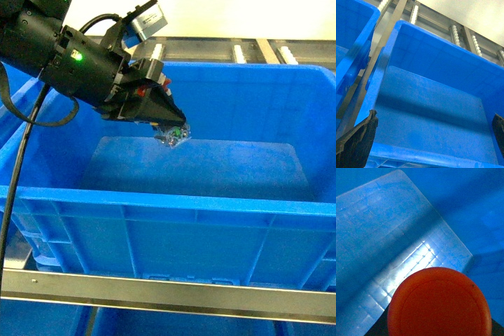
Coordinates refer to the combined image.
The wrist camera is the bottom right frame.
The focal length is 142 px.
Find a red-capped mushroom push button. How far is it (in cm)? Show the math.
Location: (439, 302)
Endpoints: (390, 301), (486, 301)
Size in the image = 486 - 390 = 96 px
Physical size: about 4.5 cm
Depth = focal length * physical size / size in the image = 142 * 4.5 / 96 = 6.7 cm
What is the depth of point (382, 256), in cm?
26.3
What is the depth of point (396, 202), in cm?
30.2
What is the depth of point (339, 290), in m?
0.217
